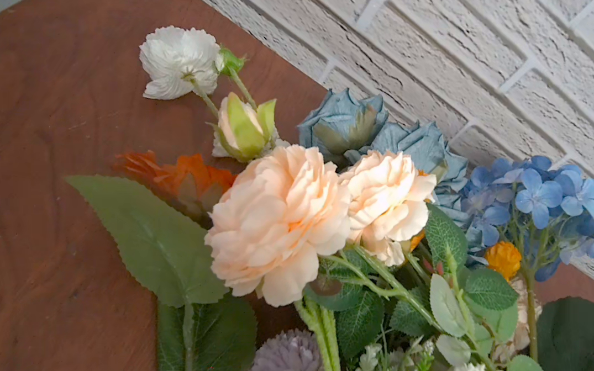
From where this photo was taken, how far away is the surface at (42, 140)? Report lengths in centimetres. 28.8 centimetres from the camera.
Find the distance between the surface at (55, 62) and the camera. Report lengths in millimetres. Around 324 millimetres.
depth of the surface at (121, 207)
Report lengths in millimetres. Approximately 221 millimetres.
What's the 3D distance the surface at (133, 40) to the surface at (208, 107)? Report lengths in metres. 0.080 metres or so.
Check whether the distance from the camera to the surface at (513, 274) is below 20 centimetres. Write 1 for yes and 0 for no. 0
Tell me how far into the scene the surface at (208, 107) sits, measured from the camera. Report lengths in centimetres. Looks like 36.1 centimetres.
